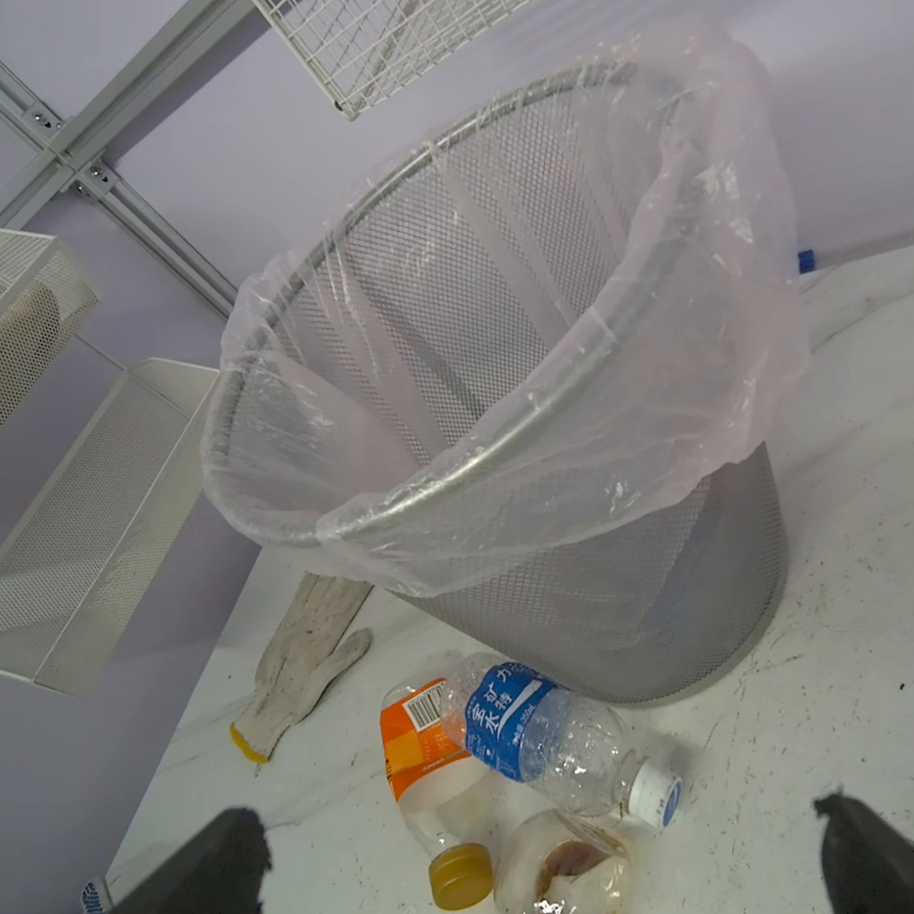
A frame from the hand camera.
- the blue label at <506, 700> left or right of hand: left
